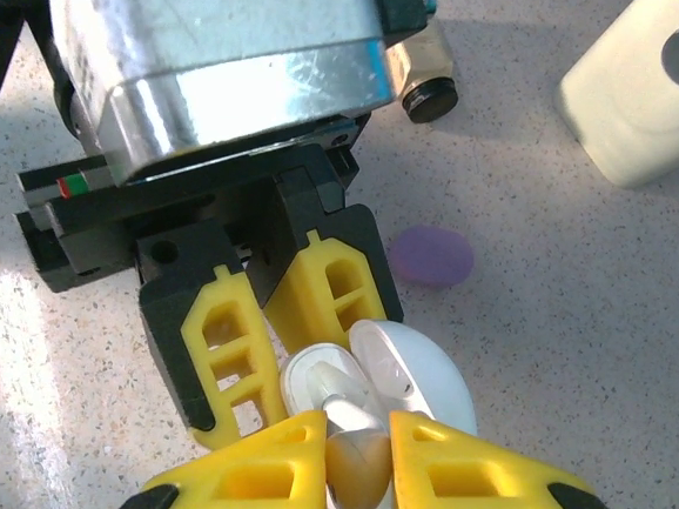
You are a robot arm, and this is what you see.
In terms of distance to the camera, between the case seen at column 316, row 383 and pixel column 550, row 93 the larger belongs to pixel column 550, row 93.
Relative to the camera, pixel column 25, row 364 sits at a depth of 28 cm.
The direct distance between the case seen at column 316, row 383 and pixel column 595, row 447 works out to 31 cm.
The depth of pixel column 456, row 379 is 11 cm.
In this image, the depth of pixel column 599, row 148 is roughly 39 cm.
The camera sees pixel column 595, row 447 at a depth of 33 cm.
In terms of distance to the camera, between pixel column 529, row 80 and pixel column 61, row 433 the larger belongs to pixel column 529, row 80.
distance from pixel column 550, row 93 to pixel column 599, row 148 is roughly 7 cm
